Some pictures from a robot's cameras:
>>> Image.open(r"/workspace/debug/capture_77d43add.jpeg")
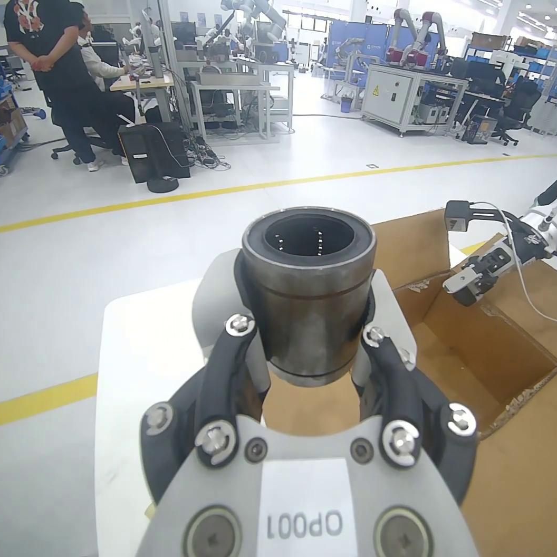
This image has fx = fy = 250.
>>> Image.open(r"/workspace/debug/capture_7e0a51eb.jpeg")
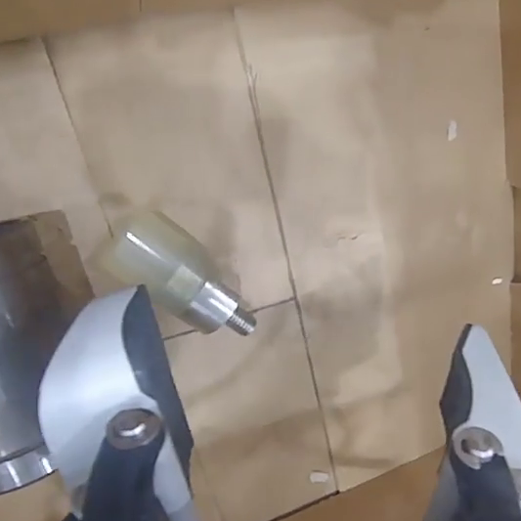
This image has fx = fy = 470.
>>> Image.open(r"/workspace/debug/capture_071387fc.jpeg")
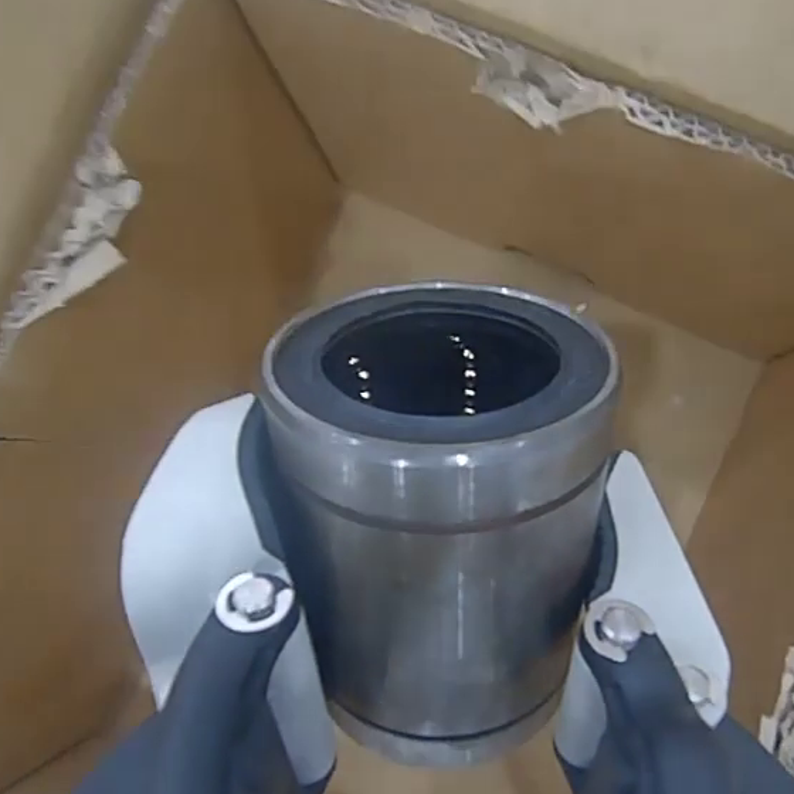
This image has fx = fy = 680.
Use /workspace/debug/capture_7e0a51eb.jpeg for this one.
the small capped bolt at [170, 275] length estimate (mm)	62
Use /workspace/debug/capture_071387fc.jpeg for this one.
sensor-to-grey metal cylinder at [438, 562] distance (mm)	91
